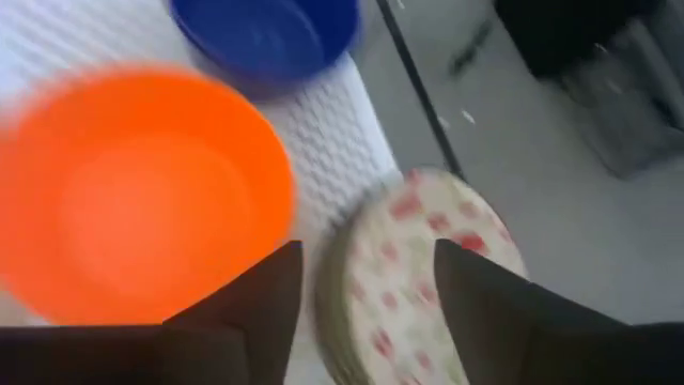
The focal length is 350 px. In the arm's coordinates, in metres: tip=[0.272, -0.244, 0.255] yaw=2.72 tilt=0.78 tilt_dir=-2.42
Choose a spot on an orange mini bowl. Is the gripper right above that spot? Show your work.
Orange mini bowl: at (148, 186)
Where the gripper would land: (285, 285)
Offset right in the picture ≈ -0.082 m
Offset up in the picture ≈ 0.051 m
Picture right, in the arm's axes = (cos(yaw), sin(yaw)) = (cos(2.72), sin(2.72)) = (-0.912, 0.409)
Picture up, in the arm's axes = (-sin(yaw), cos(yaw)) = (-0.409, -0.912)
Move = offset right × picture right + offset up × picture up = -0.082 × (-0.912, 0.409) + 0.051 × (-0.409, -0.912) = (0.054, -0.080) m
Goal = tip + move = (0.272, -0.244) + (0.054, -0.080) = (0.326, -0.324) m
Distance to move = √(0.054² + (-0.080)²) = 0.097 m
Lined up (within 0.02 m)? 0.097 ≥ 0.02, so no
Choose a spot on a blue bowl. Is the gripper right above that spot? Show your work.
Blue bowl: at (267, 42)
Where the gripper would land: (285, 285)
Offset right in the picture ≈ -0.023 m
Offset up in the picture ≈ 0.174 m
Picture right, in the arm's axes = (cos(yaw), sin(yaw)) = (cos(2.72), sin(2.72)) = (-0.912, 0.409)
Picture up, in the arm's axes = (-sin(yaw), cos(yaw)) = (-0.409, -0.912)
Move = offset right × picture right + offset up × picture up = -0.023 × (-0.912, 0.409) + 0.174 × (-0.409, -0.912) = (-0.050, -0.168) m
Goal = tip + move = (0.272, -0.244) + (-0.050, -0.168) = (0.222, -0.412) m
Distance to move = √((-0.050)² + (-0.168)²) = 0.175 m
Lined up (within 0.02 m)? 0.175 ≥ 0.02, so no
